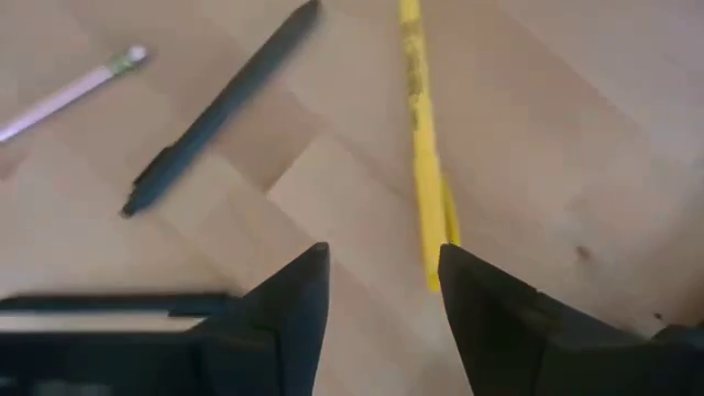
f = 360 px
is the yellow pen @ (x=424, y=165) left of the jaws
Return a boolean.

false

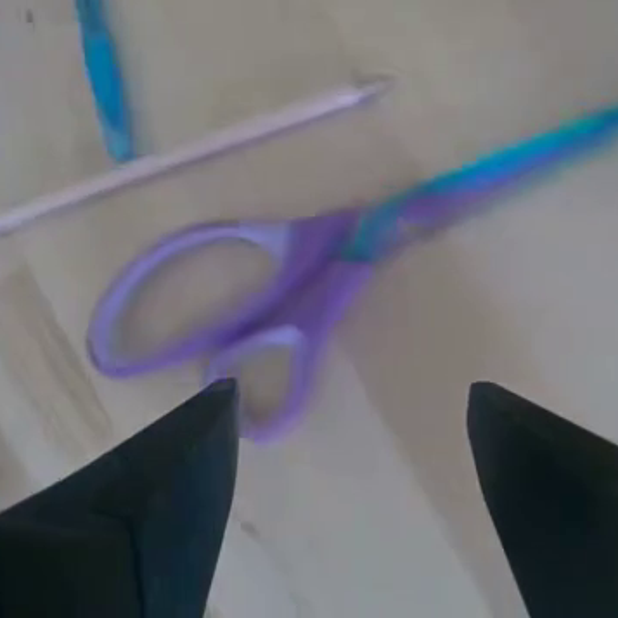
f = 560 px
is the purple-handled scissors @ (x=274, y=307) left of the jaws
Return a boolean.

true

